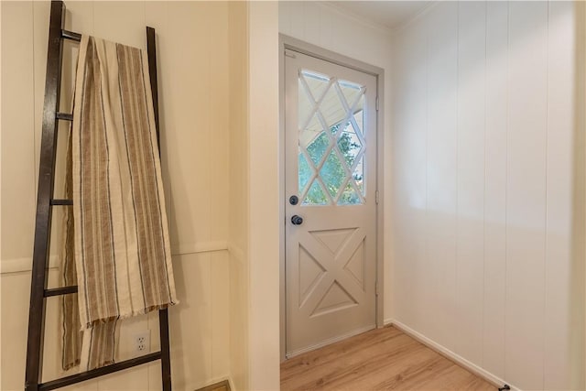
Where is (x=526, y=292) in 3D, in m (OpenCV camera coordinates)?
(1.29, 0.54, 1.49)

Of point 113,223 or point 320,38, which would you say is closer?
point 113,223

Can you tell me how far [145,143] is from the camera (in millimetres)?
1246

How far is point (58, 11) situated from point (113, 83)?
338 millimetres

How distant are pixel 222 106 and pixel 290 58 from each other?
2.24 ft

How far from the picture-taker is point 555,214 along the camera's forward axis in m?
1.37

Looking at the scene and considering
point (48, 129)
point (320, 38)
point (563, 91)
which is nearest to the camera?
point (48, 129)

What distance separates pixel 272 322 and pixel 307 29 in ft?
6.13

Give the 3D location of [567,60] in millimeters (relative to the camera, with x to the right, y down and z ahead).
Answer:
(1342, -659, 1322)

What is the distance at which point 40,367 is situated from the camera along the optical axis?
114cm

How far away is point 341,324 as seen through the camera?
213 centimetres

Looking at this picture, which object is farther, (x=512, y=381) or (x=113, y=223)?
(x=512, y=381)

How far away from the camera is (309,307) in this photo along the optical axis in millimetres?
1986

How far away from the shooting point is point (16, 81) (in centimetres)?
111

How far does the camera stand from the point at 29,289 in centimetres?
114

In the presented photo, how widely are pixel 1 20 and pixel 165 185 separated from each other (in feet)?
2.90

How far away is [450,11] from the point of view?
6.07 feet

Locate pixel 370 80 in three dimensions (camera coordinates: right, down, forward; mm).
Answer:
(636, -948, 2221)

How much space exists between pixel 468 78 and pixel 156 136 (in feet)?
6.23

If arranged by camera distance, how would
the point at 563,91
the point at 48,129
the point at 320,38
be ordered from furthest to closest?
the point at 320,38 > the point at 563,91 > the point at 48,129

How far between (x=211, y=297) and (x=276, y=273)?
1.73 ft

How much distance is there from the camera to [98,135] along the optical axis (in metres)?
1.16

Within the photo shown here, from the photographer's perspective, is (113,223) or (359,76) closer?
(113,223)
